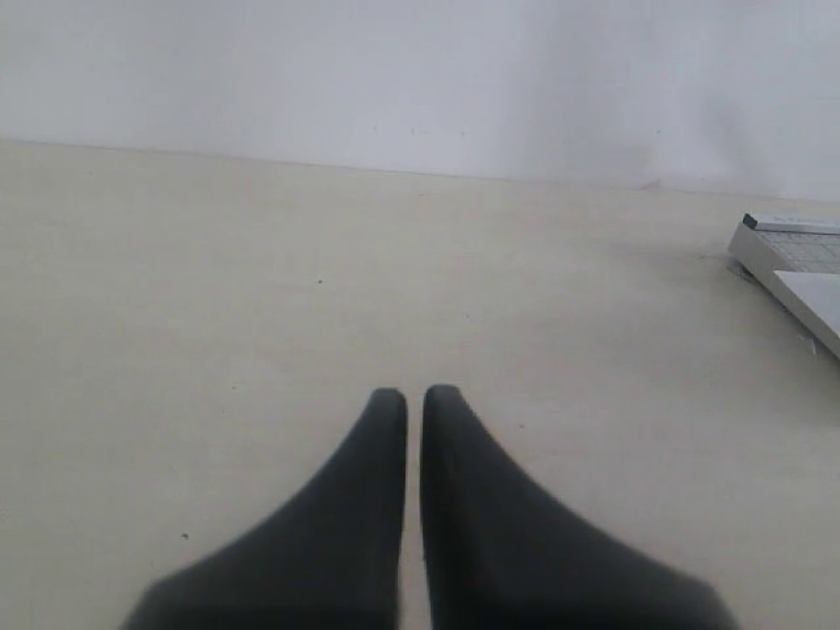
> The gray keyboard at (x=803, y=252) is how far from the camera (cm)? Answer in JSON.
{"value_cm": 54.4}
